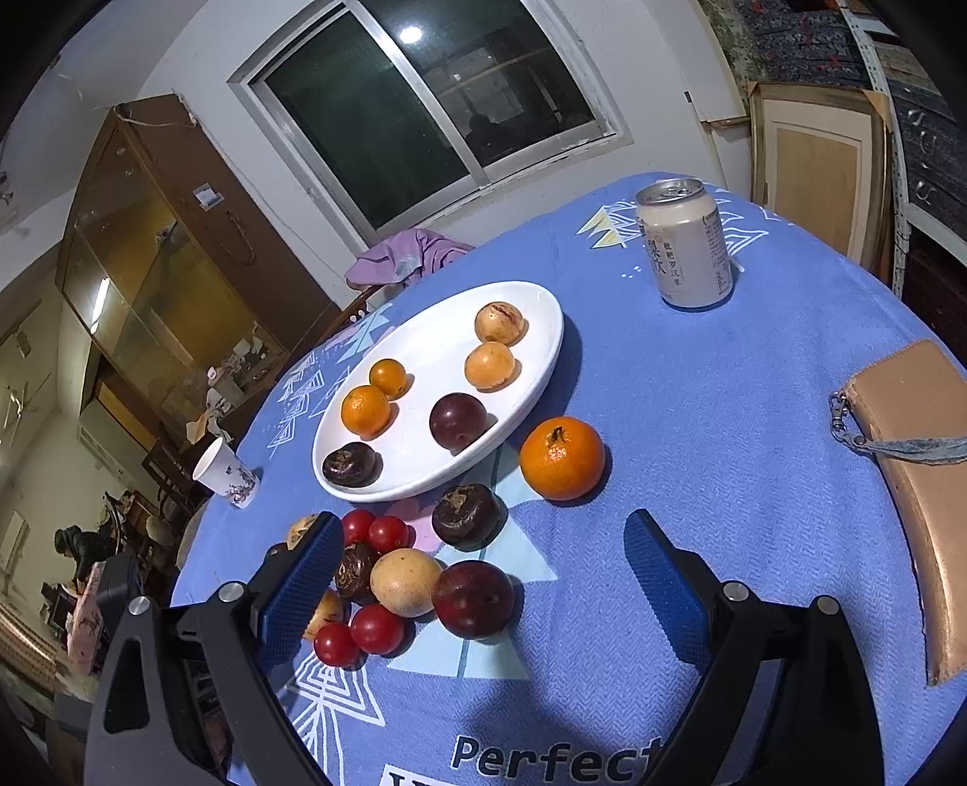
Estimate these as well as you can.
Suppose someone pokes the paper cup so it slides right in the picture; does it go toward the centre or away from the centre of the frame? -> Toward the centre.
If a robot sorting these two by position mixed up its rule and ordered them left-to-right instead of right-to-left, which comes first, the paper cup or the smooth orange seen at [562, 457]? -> The paper cup.
